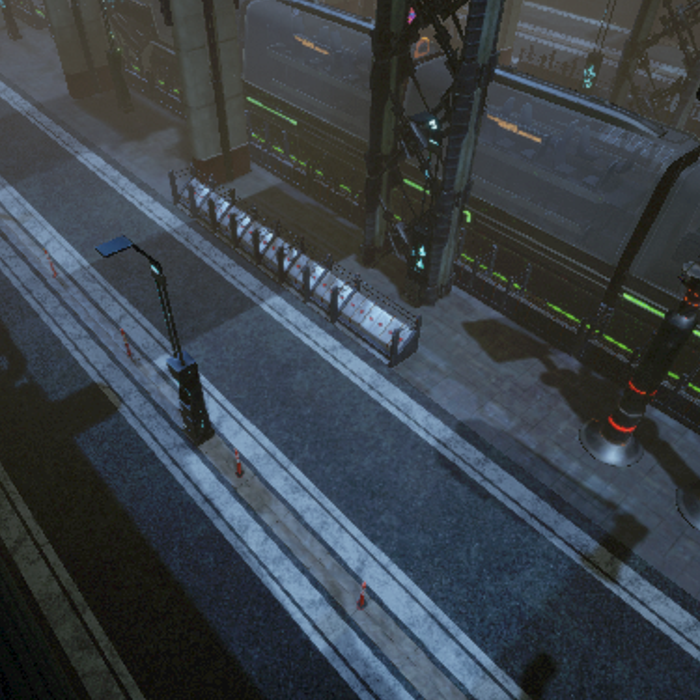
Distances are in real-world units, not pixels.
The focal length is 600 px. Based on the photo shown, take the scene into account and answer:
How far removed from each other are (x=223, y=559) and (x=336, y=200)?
1325cm

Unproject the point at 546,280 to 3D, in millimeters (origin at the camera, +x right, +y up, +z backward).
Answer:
(5682, 1967, -17845)

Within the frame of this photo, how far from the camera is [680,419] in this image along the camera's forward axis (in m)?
14.8

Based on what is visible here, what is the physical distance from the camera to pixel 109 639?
34.9ft

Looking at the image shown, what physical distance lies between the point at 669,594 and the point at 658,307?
712cm

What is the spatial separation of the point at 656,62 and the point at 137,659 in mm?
35747

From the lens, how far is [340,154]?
21887mm

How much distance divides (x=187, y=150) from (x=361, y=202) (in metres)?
8.76

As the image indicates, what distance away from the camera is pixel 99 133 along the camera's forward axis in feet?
82.7

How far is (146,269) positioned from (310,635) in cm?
1240

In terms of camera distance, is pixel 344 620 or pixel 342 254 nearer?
pixel 344 620

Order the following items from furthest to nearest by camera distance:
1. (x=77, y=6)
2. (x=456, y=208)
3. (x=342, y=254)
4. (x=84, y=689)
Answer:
(x=77, y=6) → (x=342, y=254) → (x=456, y=208) → (x=84, y=689)

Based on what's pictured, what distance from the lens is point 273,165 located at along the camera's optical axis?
900 inches

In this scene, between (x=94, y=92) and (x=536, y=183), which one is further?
(x=94, y=92)

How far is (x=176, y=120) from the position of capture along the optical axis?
86.2 feet

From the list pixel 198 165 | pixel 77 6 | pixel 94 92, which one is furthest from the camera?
pixel 94 92

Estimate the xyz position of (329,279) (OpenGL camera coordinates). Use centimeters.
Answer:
(-64, 202, -1750)

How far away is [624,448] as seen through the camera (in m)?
14.0

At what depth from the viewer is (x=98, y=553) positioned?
11820mm

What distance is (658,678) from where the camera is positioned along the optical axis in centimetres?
1059

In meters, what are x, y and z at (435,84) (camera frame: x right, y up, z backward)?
(2.64, 8.26, -19.31)

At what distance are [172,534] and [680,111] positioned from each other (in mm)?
23310

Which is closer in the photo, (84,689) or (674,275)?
(84,689)
